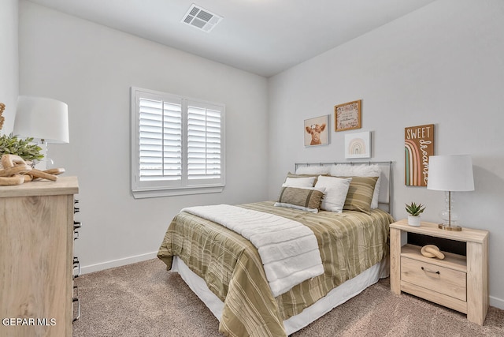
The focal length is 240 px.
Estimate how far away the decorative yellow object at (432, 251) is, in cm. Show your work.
Opposite edges: (420, 251), (444, 254)
Real size: about 21.9 cm
Apparent size = sqrt((444 - 420)^2 + (254 - 251)^2) = 24 px
Distance = focal length * real size / apparent size = 240 * 21.9 / 24 = 219.0 cm
